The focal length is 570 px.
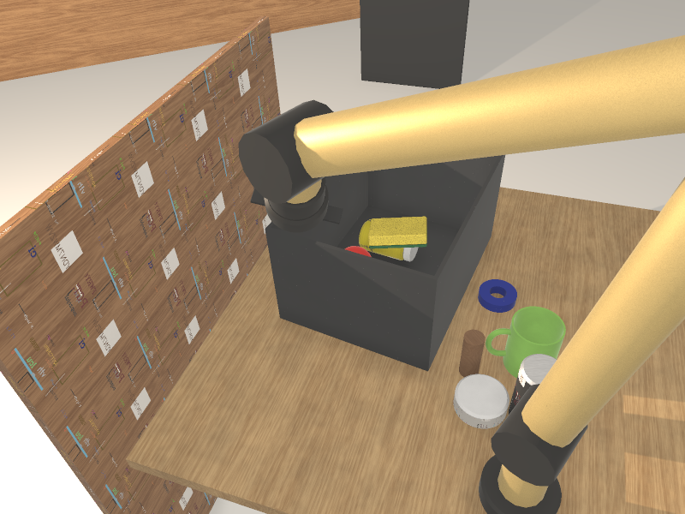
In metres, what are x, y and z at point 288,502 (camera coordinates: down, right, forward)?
(0.355, -0.079, 0.818)

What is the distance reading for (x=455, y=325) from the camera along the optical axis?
105.4cm

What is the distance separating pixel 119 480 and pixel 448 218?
85.5 cm

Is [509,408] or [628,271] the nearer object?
[628,271]

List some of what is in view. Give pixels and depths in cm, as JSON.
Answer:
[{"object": "cylinder", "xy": [471, 352], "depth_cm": 92.0}, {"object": "can", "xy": [481, 401], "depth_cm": 89.0}, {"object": "sponge", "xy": [398, 232], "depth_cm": 109.6}]

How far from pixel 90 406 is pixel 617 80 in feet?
3.018

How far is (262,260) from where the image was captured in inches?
47.70

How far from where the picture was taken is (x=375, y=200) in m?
1.320

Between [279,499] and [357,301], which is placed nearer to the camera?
[279,499]

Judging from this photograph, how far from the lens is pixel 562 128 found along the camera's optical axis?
41.0 centimetres

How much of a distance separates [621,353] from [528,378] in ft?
1.046

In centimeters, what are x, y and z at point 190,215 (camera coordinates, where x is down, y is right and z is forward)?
(-8.4, -30.7, 114.4)

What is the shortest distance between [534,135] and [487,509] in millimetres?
571

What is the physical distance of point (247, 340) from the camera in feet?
3.437

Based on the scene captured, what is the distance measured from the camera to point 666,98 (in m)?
0.361

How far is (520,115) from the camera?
0.422 meters

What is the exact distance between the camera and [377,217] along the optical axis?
1.304 metres

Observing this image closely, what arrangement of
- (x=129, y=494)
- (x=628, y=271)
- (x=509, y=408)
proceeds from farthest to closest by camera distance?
(x=129, y=494)
(x=509, y=408)
(x=628, y=271)
